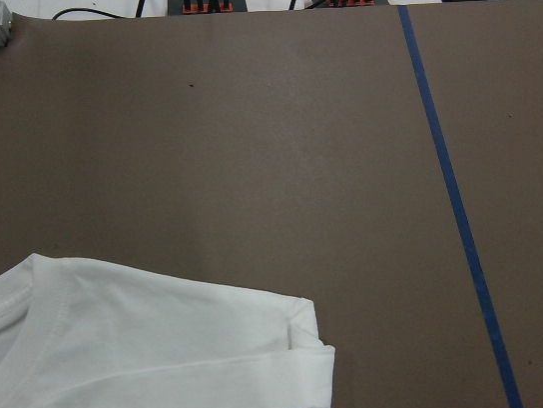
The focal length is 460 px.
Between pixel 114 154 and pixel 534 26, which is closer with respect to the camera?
pixel 114 154

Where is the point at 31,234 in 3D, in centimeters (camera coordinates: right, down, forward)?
(-18.1, 2.3, 34.8)

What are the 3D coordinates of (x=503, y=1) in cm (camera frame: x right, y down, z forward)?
(24.1, -21.0, 47.4)

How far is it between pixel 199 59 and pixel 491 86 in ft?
0.91

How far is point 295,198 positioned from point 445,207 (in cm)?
12.7

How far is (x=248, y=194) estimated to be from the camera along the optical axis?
1.229 feet

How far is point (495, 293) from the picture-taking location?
0.37 metres

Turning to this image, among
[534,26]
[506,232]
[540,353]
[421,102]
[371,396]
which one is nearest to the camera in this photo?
[371,396]

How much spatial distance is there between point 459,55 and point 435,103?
0.06 metres

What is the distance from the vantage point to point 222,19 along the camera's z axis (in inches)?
17.07

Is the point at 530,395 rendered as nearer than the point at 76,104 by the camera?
Yes

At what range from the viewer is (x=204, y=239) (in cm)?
35.8

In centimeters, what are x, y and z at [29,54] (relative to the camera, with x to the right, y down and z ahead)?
(-21.4, -13.2, 40.1)

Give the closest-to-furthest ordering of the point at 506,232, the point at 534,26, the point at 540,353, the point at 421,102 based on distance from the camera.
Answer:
1. the point at 540,353
2. the point at 506,232
3. the point at 421,102
4. the point at 534,26

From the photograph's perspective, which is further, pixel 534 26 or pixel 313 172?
pixel 534 26

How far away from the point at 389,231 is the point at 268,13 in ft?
0.78

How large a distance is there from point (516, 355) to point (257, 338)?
197 millimetres

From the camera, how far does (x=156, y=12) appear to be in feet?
1.81

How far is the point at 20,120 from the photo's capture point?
37.9 centimetres

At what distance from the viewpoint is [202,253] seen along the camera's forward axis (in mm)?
355

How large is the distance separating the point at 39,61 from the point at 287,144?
0.755ft

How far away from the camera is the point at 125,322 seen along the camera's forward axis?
0.33 meters

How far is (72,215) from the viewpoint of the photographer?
35.6cm
